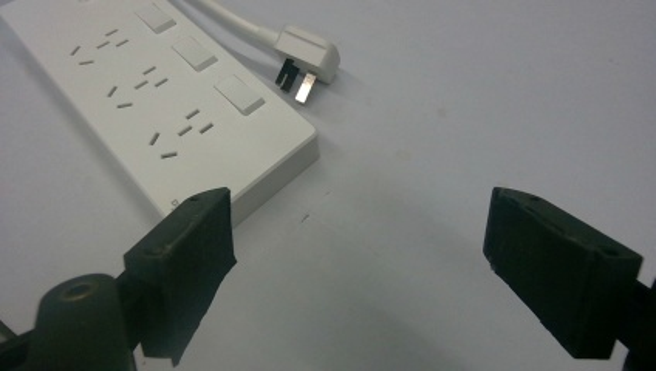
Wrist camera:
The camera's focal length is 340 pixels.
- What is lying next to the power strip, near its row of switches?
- A white plug on a cord is lying next to the power strip.
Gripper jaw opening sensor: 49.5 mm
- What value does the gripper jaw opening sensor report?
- 49.5 mm
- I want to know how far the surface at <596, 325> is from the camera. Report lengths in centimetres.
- 6.7 centimeters
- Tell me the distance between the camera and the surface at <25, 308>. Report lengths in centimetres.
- 15.9 centimeters
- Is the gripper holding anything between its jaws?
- No, nothing.
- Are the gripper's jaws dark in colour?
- Yes, they are.
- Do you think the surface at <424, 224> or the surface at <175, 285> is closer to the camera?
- The surface at <175, 285>
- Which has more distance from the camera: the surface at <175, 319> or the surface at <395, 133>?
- The surface at <395, 133>
